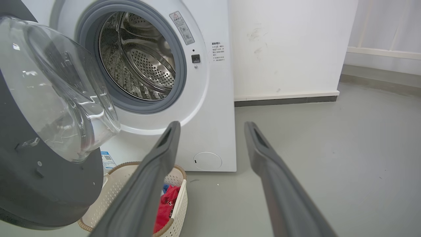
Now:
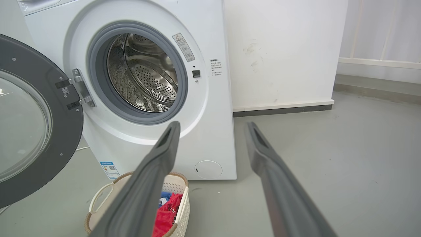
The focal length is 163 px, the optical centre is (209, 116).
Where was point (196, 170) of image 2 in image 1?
[194, 161]
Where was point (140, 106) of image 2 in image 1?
[137, 93]
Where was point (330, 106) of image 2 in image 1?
[335, 98]
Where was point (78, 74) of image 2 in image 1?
[67, 58]
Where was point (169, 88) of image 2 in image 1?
[168, 75]
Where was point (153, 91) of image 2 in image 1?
[150, 77]
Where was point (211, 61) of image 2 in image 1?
[212, 44]
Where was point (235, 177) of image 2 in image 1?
[234, 169]
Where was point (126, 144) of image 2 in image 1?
[122, 133]
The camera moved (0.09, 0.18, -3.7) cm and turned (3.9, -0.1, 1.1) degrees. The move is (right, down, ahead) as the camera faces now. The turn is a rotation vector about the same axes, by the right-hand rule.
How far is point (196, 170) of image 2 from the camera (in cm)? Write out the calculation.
In image 1: (194, 161)
Lens distortion: small
With the camera's turn undone = (194, 161) rotated by (-3.9, 0.1, -1.1) degrees = (195, 173)
Parallax in y = 173 - 170 = 3 px, too small to triangulate
Estimated depth ≈ 67.6 cm
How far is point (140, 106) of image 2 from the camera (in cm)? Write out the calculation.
In image 1: (137, 93)
Lens distortion: small
With the camera's turn undone = (137, 93) rotated by (-3.9, 0.1, -1.1) degrees = (138, 106)
Parallax in x = 138 - 140 = -2 px, too small to triangulate
Estimated depth ≈ 70.0 cm
